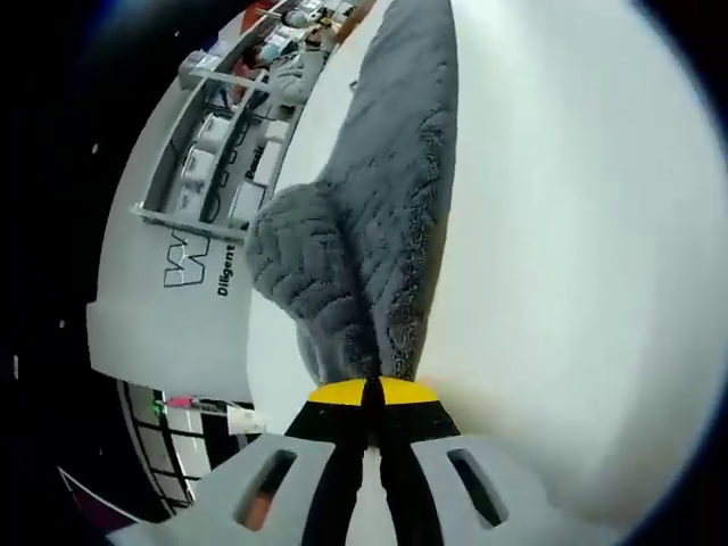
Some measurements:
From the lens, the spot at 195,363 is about 185.6 cm away.
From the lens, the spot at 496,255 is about 9.5 cm away.
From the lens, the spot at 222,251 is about 215.0 cm away.
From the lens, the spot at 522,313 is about 8.0 cm away.
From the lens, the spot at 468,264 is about 10.8 cm away.
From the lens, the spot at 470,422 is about 8.6 cm away.
